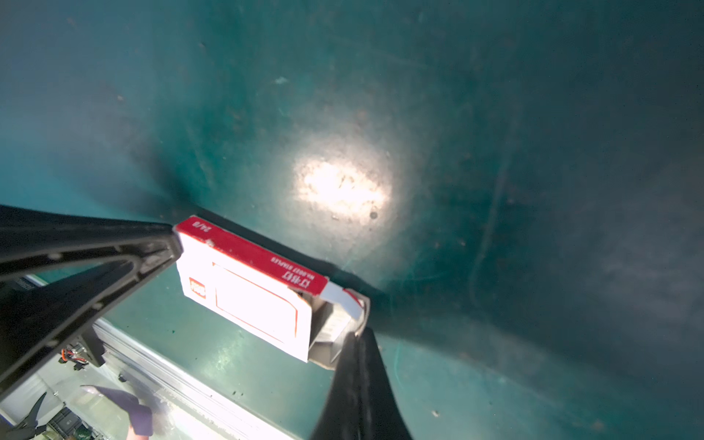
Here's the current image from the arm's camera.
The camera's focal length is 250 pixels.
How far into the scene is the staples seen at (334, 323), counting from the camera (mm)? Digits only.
95
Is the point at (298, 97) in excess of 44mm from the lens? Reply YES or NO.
YES
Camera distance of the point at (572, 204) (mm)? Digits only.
57
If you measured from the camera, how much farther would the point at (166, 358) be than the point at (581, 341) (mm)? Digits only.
134
